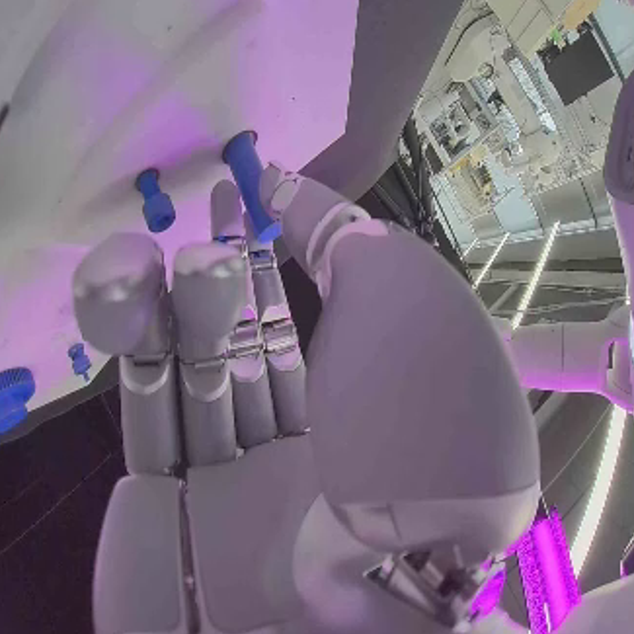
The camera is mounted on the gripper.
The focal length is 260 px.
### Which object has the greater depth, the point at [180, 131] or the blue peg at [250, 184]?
The blue peg at [250, 184].

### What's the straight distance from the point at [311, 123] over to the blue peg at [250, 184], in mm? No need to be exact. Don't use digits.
Eighty-one millimetres.

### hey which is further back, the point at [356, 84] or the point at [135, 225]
The point at [356, 84].

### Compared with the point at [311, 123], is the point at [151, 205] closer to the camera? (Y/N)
Y.

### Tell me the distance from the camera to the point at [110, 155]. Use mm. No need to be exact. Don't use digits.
Seventy-three millimetres.

